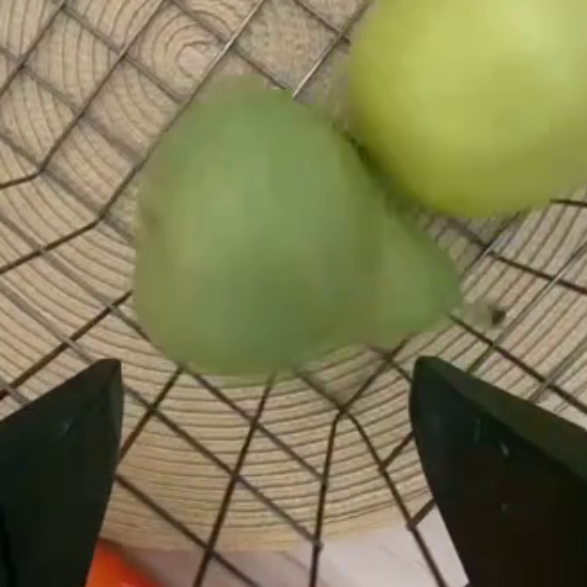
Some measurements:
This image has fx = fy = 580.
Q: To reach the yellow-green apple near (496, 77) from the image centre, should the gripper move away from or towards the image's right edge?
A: Towards.
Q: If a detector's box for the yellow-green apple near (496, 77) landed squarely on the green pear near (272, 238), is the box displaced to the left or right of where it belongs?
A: Left.
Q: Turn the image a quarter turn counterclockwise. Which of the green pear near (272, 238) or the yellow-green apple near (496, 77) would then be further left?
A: The yellow-green apple.
